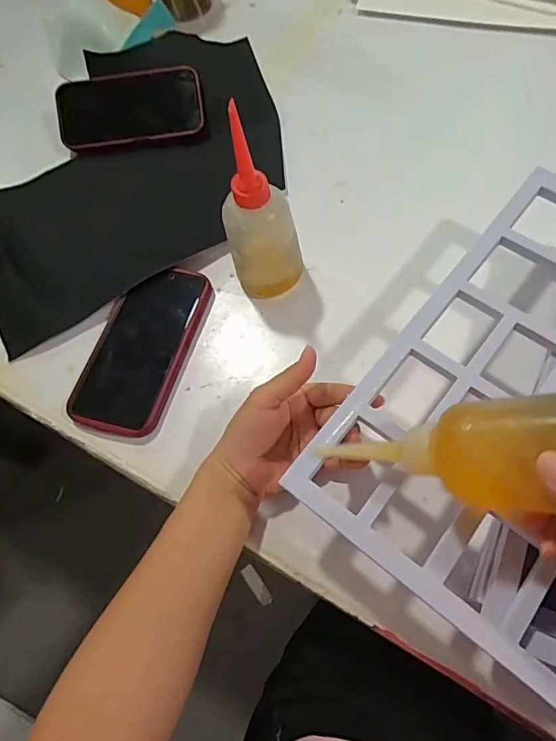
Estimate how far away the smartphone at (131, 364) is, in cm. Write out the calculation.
Edge pixels: (180, 269), (105, 434)
Physical span across the view ≈ 16.8 cm
Span in the image = √((180 - 105)² + (434 - 269)²) = 181 px
Focal length ≈ 470 px
Depth = focal length × physical span / span in the image = 470 × 16.8 / 181 = 43.6 cm
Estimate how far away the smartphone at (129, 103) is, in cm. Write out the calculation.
Edge pixels: (57, 119), (202, 99)
Physical span across the view ≈ 16.5 cm
Span in the image = √((202 - 57)² + (119 - 99)²) = 146 px
Depth = focal length × physical span / span in the image = 470 × 16.5 / 146 = 53.1 cm
